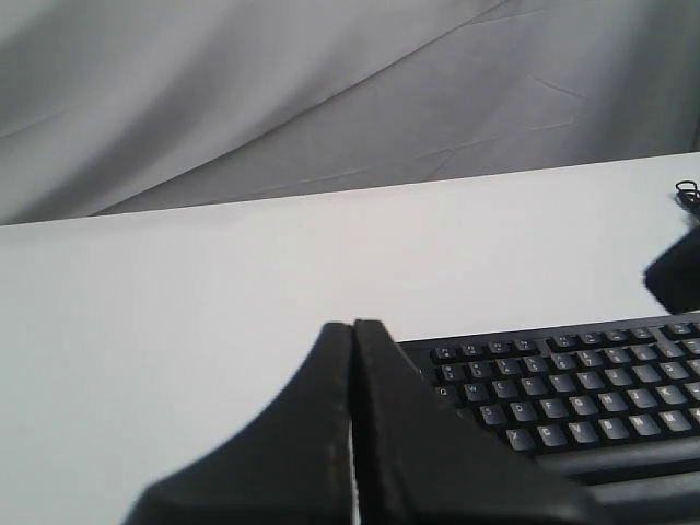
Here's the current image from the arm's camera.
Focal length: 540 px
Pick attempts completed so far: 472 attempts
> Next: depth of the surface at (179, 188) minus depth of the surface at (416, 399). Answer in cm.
88.4cm
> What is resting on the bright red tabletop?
The tabletop is white rather than red, and a keyboard is resting on it.
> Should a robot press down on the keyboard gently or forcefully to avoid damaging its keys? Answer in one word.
Gently
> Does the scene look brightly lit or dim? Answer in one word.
Bright
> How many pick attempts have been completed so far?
So far, 472 pick attempts have been completed.
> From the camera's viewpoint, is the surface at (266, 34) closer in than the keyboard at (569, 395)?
nope
